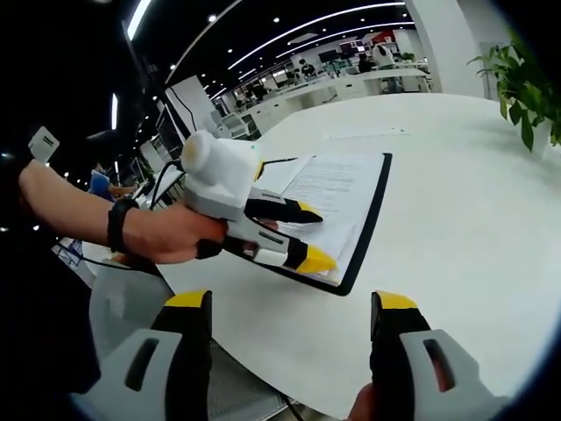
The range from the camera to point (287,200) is 26 cm.
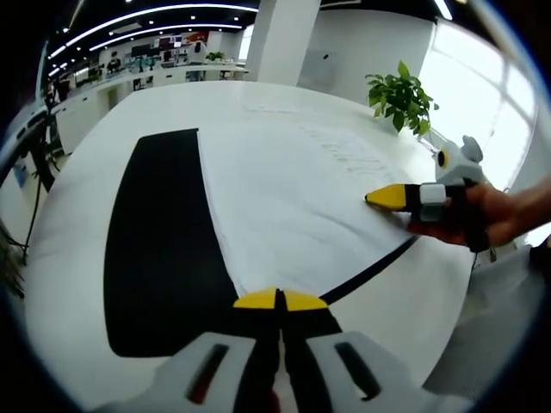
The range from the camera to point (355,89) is 219 cm.
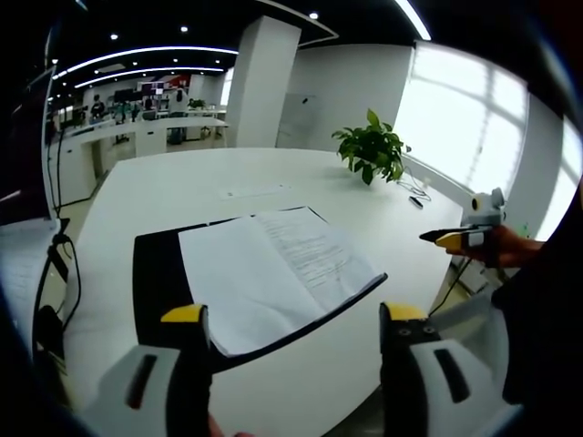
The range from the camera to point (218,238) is 39 cm.
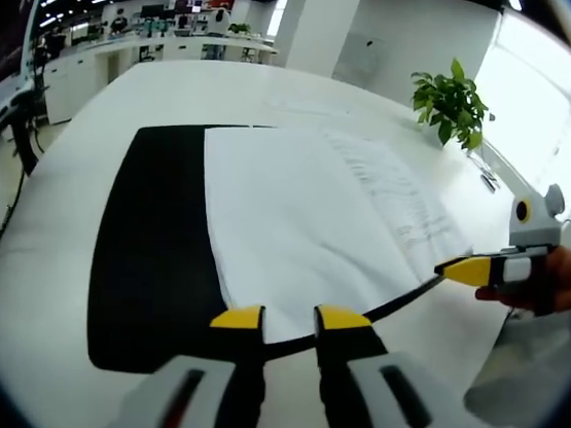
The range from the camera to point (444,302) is 19 cm.
